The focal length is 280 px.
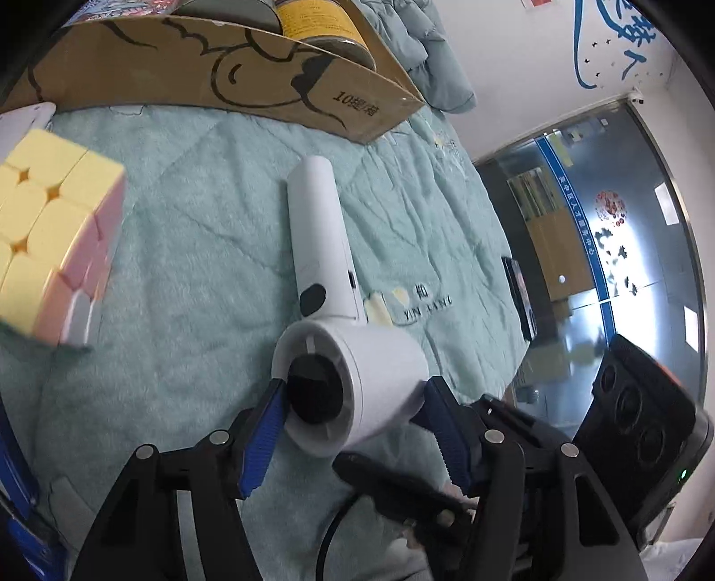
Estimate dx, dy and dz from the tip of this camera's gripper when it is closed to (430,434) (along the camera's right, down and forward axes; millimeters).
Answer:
(58, 65, 67)

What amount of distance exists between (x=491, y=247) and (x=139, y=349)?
19.39 inches

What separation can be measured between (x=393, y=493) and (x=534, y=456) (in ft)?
0.176

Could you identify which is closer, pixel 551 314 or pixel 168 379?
pixel 168 379

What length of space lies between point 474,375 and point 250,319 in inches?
7.84

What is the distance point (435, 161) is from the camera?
0.343 m

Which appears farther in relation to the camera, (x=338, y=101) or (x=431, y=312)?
(x=431, y=312)

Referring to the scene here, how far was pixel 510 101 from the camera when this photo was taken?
1.246 meters

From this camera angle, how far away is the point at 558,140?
5.139 feet

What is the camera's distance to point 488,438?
0.069 metres

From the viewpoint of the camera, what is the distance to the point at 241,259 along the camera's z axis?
0.133 meters

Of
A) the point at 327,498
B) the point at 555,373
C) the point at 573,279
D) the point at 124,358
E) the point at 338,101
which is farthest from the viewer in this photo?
the point at 555,373

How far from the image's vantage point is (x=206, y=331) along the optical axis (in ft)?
0.370

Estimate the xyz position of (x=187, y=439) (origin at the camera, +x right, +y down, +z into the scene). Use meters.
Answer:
(-0.073, 0.056, 0.092)

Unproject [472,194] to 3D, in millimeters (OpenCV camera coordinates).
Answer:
(219, -220, 459)

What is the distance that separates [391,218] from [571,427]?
308.2cm

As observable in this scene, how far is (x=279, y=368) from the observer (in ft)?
0.393

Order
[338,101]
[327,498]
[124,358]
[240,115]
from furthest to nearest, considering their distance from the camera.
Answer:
1. [338,101]
2. [240,115]
3. [327,498]
4. [124,358]

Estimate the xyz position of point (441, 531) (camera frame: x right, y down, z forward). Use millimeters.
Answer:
(31, 82, 73)

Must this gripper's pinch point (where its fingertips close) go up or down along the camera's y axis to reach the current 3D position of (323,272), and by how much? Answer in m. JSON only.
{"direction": "up", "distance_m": 0.052}

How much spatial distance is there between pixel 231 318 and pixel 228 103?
0.502 ft

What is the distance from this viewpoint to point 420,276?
23.5cm

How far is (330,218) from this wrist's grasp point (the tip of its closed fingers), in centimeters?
8.5

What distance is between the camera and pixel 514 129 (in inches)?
64.48

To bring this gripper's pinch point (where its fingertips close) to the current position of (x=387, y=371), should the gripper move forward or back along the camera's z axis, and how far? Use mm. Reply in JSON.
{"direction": "back", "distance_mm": 25}

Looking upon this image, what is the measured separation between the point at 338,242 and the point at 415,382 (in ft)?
0.257

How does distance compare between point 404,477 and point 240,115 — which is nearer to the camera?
point 404,477
